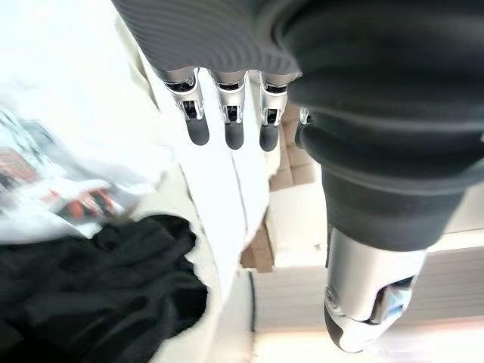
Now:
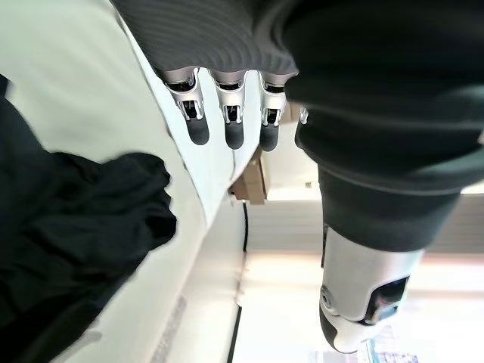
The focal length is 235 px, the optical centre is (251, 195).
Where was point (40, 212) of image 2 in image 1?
[36, 290]
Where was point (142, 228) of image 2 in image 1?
[167, 308]
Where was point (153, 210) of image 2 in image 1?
[180, 281]
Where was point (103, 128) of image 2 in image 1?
[124, 187]
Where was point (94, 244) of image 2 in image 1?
[102, 335]
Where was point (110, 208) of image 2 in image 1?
[126, 281]
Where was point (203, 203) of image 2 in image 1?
[220, 272]
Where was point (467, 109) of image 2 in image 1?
on the gripper
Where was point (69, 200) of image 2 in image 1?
[75, 272]
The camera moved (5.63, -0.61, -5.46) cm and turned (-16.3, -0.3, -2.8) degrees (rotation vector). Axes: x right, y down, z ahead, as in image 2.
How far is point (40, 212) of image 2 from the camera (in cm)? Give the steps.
In image 1: (36, 290)
Lens distortion: small
Corrected for the turn = (36, 290) rotated by (16.3, 0.3, 2.8) degrees = (49, 209)
Parallax in x = 49 − 40 = 9 px, too small to triangulate
Estimated depth ≈ 25.8 cm
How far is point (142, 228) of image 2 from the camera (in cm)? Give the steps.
In image 1: (167, 308)
Lens distortion: small
Corrected for the turn = (167, 308) rotated by (16.3, 0.3, 2.8) degrees = (172, 230)
Parallax in x = 172 − 142 = 30 px
Pixels from centre = 172 − 251 = -79 px
Depth = (focal length × move right − pixels from centre × move ahead) / parallax = (235 × 5.63 − (-79) × (-5.46)) / 30 = (1323.05 − 431.34) / 30 = 891.71 / 30 = 29.7 cm
